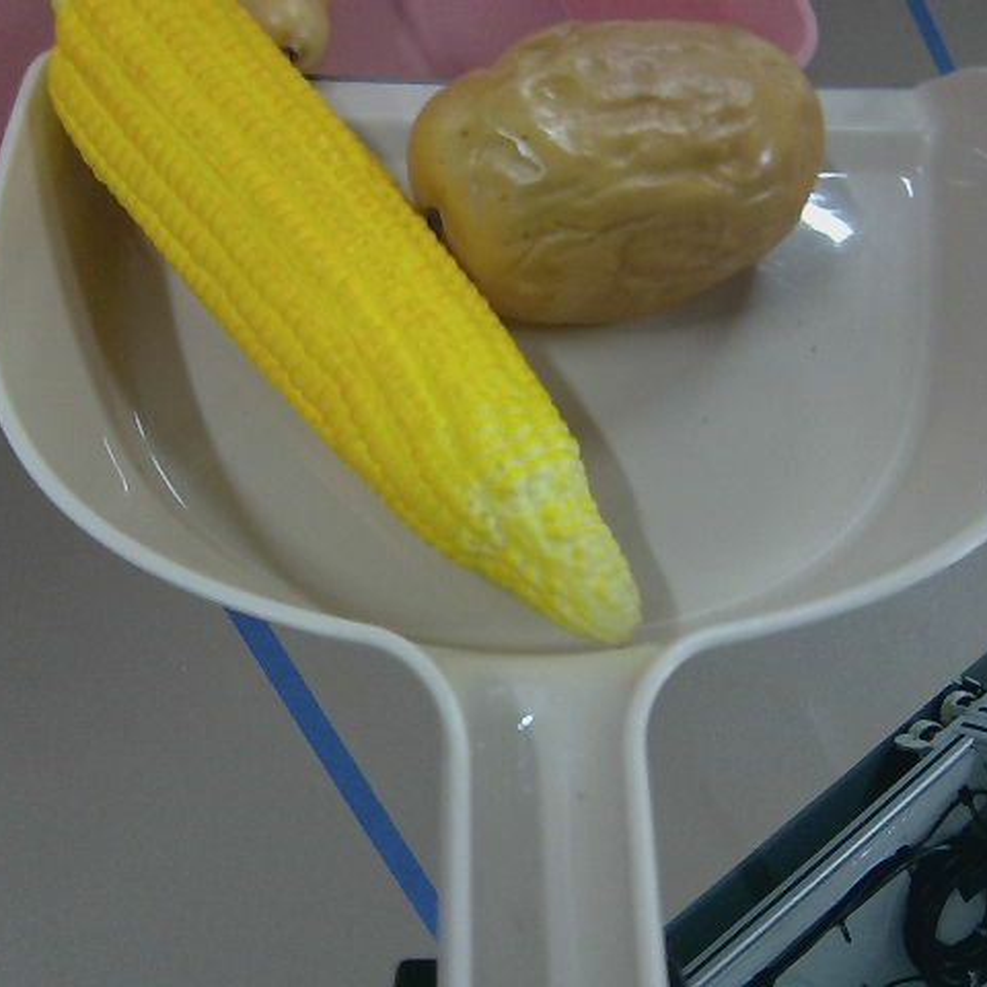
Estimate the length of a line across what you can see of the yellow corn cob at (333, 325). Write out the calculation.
Real span ≈ 4.0 cm
Edge pixels: (271, 379), (434, 241)
Span in pixels = √((434 − 271)² + (379 − 241)²) = 214 px
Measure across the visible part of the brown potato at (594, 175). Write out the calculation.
Real span ≈ 8.0 cm
Edge pixels: (453, 252), (799, 66)
Span in pixels = √((799 − 453)² + (252 − 66)²) = 393 px
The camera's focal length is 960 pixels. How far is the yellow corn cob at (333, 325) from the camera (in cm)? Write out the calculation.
Depth = focal length × real span / span in pixels = 960 × 4.0 / 214 = 17.9 cm
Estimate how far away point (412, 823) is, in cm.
35.6
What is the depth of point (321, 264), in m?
0.174
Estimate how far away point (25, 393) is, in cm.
16.5
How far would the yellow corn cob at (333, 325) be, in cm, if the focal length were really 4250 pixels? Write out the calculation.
Depth = focal length × real span / span in pixels = 4250 × 4.0 / 214 = 79.4 cm
